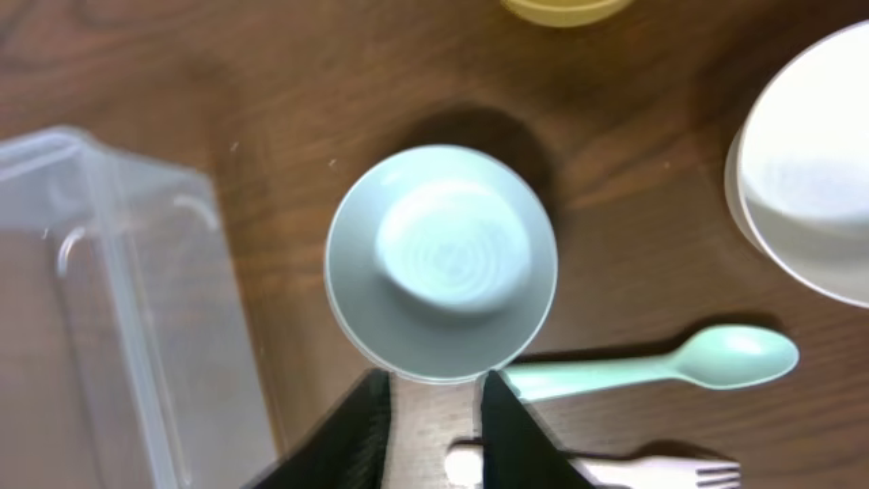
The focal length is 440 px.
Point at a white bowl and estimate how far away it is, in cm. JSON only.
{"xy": [441, 257], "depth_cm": 26.8}
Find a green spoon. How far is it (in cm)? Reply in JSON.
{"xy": [735, 357], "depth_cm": 22.6}
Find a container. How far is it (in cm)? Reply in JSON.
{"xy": [116, 279], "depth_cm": 20.8}
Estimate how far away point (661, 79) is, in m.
0.237
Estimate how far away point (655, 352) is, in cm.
24.3
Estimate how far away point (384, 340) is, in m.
0.247
